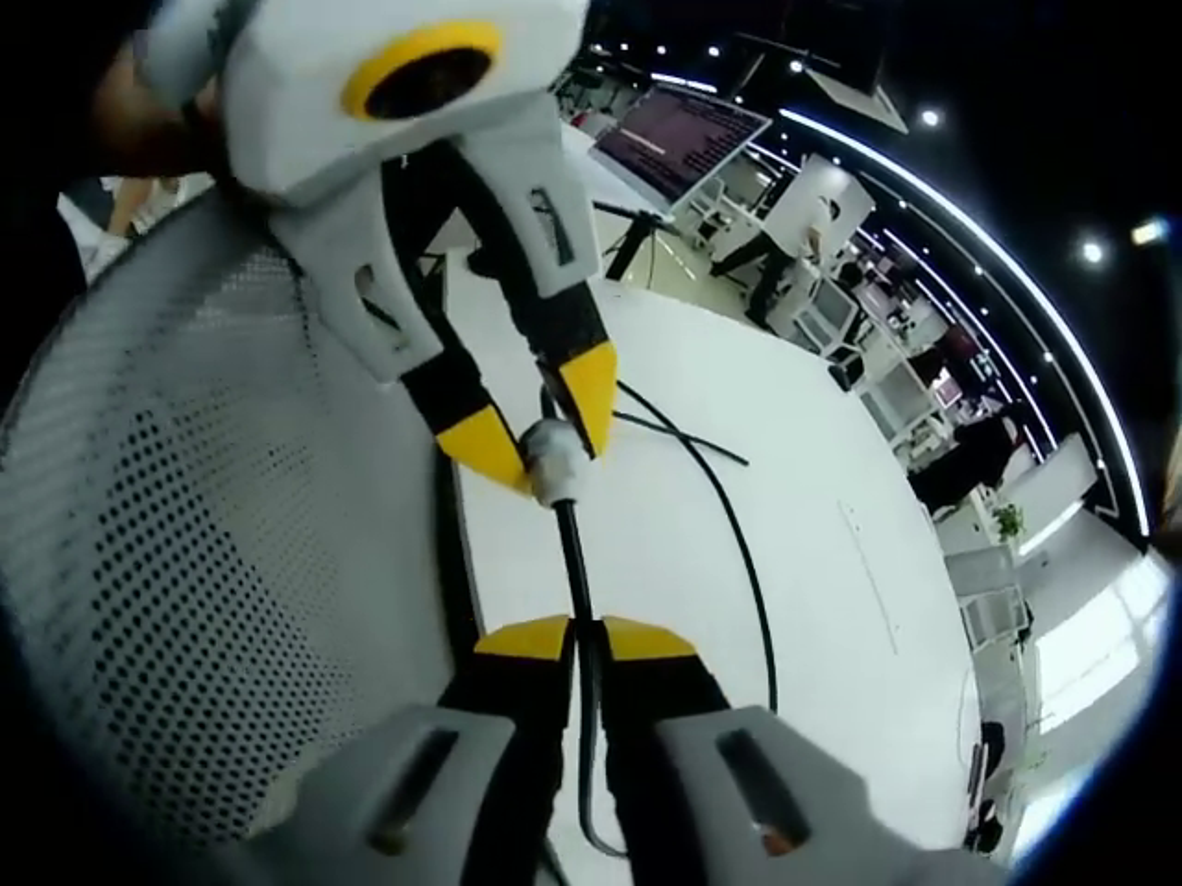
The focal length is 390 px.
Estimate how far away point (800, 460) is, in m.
0.56
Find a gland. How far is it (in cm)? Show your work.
Position in the image: (553, 454)
Endpoints: (526, 469), (585, 452)
Apparent size = sqrt((585 - 526)**2 + (469 - 452)**2) = 61 px
Real size ~ 2.2 cm
Distance from the camera = focal length * real size / apparent size = 390 * 2.2 / 61 = 14.1 cm
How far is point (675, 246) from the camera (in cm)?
399.8
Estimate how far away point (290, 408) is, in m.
0.25
